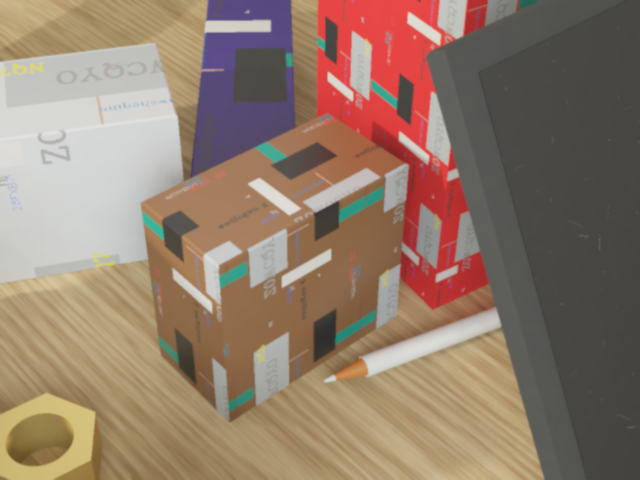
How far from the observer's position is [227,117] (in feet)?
1.653

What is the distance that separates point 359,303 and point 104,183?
0.405 ft

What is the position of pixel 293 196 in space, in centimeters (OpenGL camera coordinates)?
(-1.0, 1.6, -38.4)

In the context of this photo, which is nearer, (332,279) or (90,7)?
(332,279)

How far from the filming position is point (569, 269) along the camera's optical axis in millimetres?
294

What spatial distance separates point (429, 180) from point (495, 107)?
15.0 cm

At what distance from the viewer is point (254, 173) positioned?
1.295 feet

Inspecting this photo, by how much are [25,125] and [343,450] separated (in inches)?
7.38

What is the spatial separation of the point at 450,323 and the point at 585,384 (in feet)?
0.465

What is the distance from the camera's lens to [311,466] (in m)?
0.394

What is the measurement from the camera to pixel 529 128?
0.280 metres

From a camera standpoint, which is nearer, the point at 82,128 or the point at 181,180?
the point at 82,128

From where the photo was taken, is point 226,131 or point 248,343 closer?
point 248,343

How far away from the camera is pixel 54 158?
17.06 inches

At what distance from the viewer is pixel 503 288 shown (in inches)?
11.18

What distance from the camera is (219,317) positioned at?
0.371 metres

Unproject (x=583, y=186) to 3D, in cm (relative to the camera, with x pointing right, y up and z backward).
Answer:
(7.6, 1.5, -29.5)
